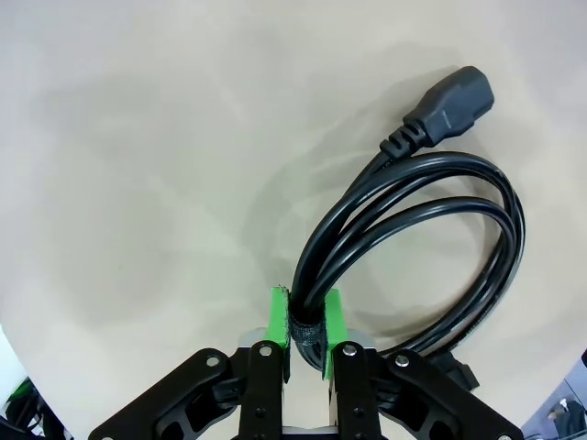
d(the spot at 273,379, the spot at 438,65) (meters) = 0.144
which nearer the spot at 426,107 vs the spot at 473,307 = spot at 426,107
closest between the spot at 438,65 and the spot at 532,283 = spot at 438,65
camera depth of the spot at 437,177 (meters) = 0.129
